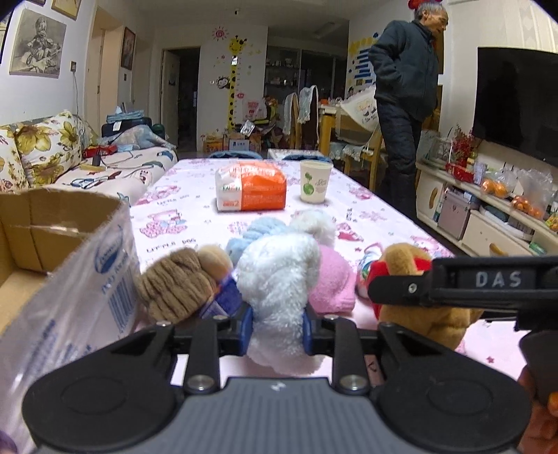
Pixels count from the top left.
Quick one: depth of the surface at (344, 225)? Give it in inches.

Approximately 16.4 in

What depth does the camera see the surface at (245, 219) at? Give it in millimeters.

Approximately 405 mm

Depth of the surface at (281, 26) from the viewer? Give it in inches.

Approximately 115.1 in

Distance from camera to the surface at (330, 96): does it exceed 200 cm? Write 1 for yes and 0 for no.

1

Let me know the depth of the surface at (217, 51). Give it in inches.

Approximately 118.6 in

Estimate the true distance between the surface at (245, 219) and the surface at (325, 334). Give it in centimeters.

Approximately 32.0 cm

